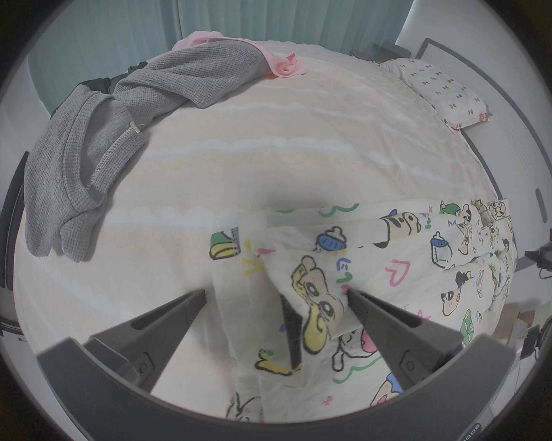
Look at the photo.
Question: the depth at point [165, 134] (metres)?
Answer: About 0.137 m.

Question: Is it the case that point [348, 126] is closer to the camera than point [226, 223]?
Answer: no

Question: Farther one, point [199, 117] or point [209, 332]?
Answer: Point [199, 117] is deeper.

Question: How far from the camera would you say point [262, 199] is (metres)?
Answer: 0.108 m, roughly.

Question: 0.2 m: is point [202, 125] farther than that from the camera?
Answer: no

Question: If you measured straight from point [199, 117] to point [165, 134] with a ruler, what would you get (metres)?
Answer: Best guess: 0.047 m.

